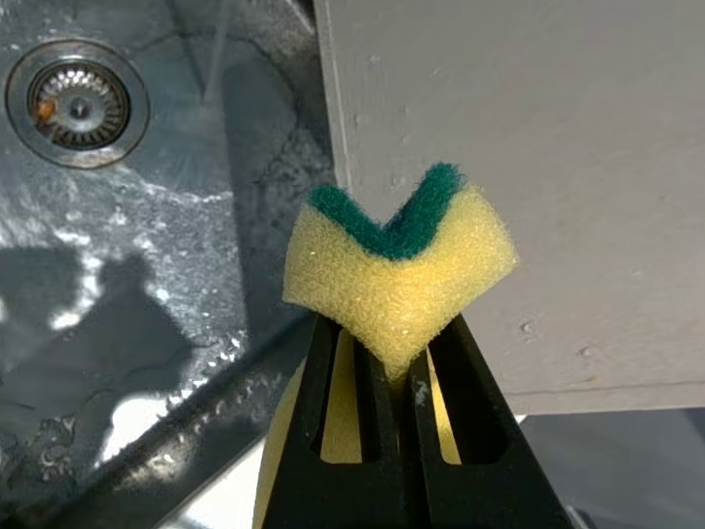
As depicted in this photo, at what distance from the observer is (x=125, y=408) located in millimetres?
517

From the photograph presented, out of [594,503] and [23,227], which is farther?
[594,503]

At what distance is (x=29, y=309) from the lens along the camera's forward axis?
1.683ft

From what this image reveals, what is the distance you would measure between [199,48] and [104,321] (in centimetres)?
28.7

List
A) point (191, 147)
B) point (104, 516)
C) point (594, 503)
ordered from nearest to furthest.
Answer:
1. point (104, 516)
2. point (191, 147)
3. point (594, 503)

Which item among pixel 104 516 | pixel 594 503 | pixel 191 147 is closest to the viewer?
pixel 104 516

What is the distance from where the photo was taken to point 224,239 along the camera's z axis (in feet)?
1.95

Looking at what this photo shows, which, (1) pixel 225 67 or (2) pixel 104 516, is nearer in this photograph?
(2) pixel 104 516

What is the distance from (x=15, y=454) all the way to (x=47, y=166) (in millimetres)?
246

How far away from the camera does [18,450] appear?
0.48 meters

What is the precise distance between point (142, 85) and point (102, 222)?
142mm

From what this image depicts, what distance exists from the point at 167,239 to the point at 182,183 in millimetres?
57

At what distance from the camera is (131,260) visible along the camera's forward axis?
55.8cm

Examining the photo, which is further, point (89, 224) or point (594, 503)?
point (594, 503)

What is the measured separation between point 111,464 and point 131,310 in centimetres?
13.0

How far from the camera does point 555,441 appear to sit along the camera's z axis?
0.84 m

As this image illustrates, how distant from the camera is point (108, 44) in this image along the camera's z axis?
1.955ft

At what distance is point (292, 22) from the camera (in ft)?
2.22

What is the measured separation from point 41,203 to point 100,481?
242mm

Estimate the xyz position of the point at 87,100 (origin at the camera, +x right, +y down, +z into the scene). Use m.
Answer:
(-0.243, -0.150, 0.578)

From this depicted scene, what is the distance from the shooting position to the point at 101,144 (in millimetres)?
575

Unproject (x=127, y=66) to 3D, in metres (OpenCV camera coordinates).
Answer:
(-0.213, -0.187, 0.600)

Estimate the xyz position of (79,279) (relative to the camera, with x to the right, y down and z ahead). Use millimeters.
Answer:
(-235, 13, 536)
